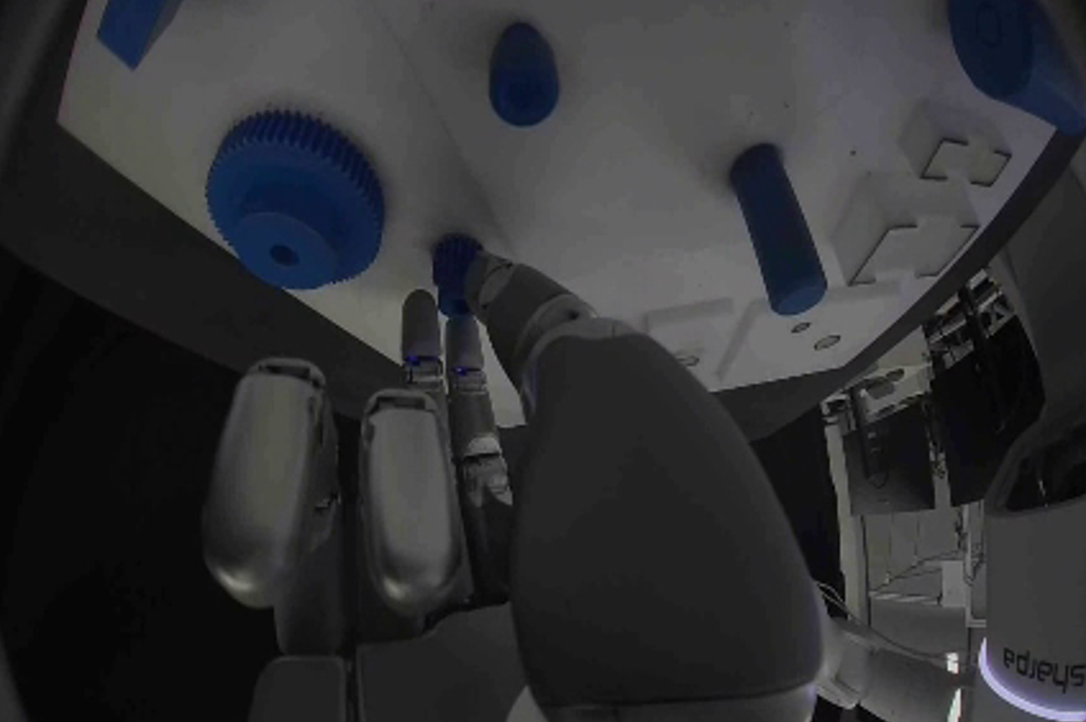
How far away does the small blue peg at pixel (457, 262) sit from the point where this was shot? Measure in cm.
About 12.3cm.
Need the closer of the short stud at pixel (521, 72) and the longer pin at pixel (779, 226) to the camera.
Should be the short stud.
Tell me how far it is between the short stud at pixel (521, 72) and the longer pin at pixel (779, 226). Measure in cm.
7.1cm or so.
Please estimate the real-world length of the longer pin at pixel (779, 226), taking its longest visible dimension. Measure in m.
Roughly 0.040m at its longest.
